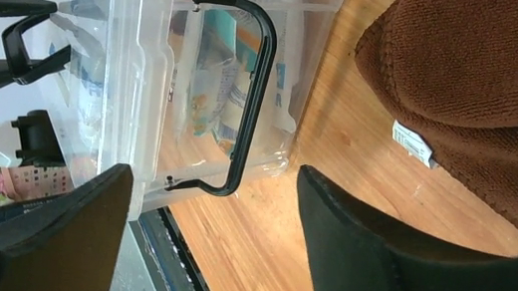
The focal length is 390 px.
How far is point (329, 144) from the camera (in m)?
0.243
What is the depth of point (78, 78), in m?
0.209
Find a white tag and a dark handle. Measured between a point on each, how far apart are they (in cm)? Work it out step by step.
White tag: pixel (404, 136), depth: about 18.7 cm
Dark handle: pixel (260, 76), depth: about 18.2 cm
Offset in the image plane: about 7.6 cm
Depth offset = 18.7 - 18.2 = 0.5 cm
Straight-line distance = sqrt(offset in the image plane^2 + depth offset^2) = sqrt(7.6^2 + 0.5^2) = 7.6 cm
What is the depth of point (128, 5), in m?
0.154
